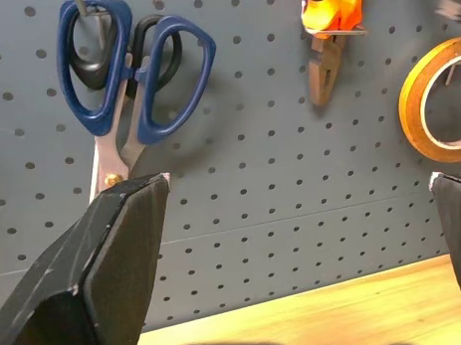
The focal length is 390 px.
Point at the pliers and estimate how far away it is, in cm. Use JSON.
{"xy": [331, 9], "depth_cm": 25.3}
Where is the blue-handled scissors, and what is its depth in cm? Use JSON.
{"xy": [114, 163], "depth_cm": 26.9}
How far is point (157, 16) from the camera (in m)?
0.244
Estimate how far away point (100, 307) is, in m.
0.064
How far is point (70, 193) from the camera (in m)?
0.294
